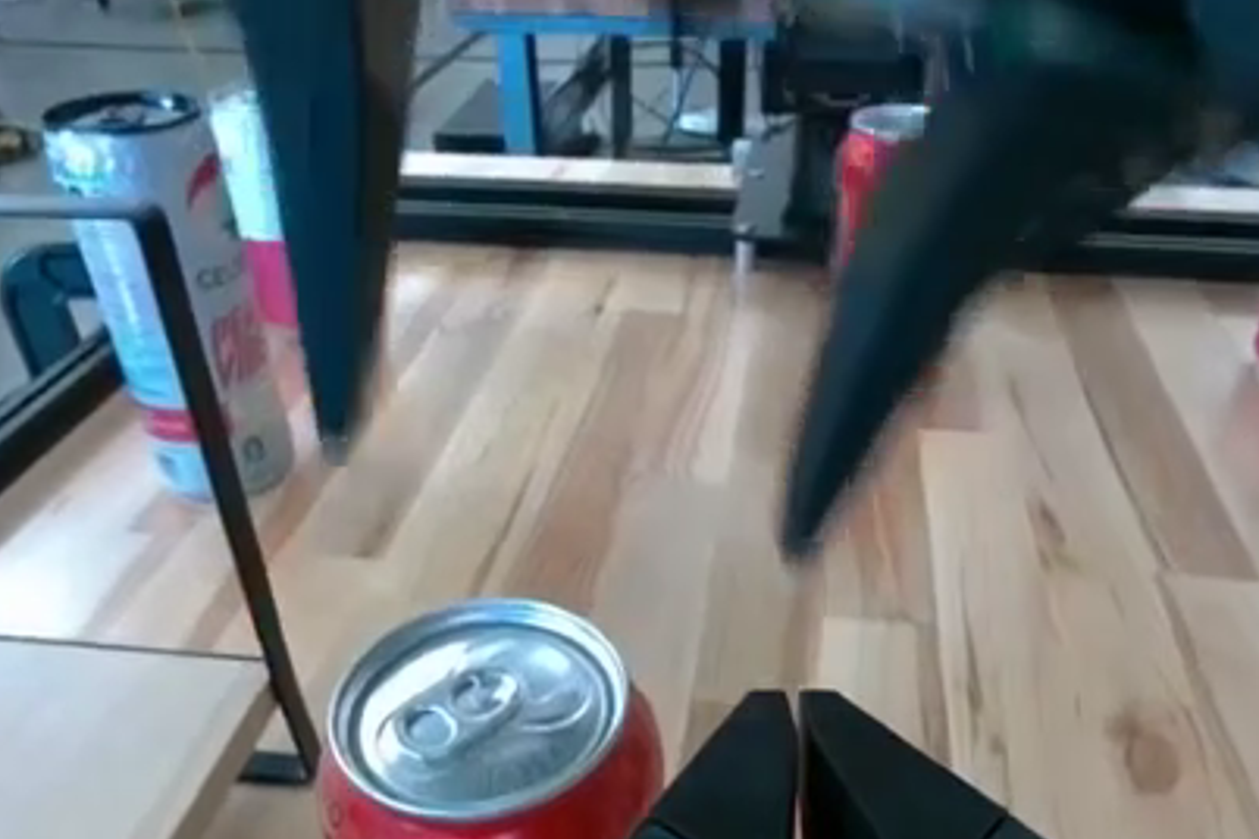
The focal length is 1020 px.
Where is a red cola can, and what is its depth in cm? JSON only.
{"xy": [493, 771], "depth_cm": 17.4}
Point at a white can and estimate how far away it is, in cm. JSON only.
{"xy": [123, 136], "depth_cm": 35.2}
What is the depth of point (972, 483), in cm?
45.8
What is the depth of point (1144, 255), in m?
0.640
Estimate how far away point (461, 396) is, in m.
0.520
